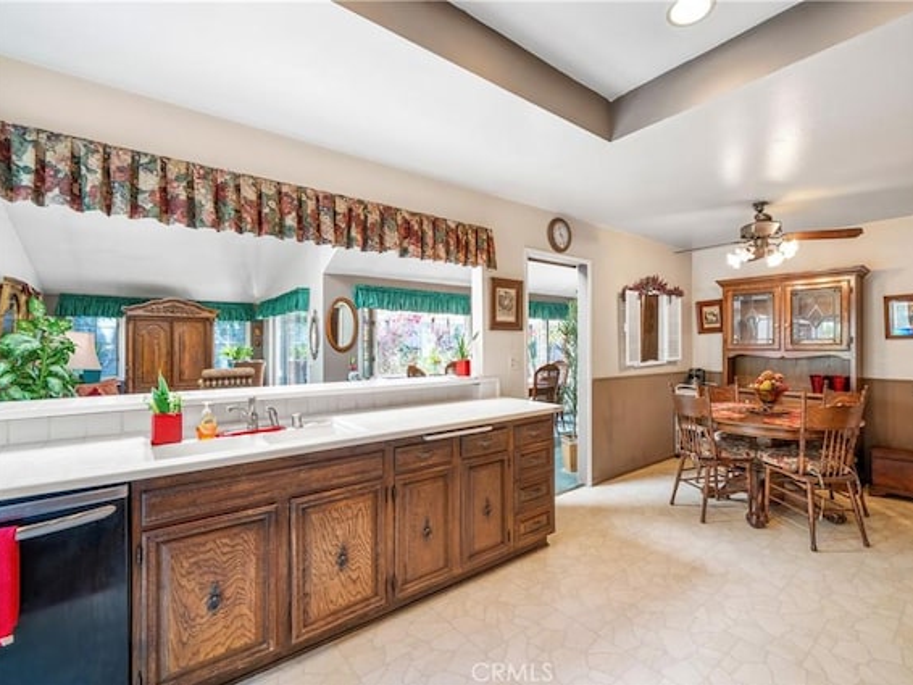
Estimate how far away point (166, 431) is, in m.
1.819
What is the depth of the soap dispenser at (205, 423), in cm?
200.4
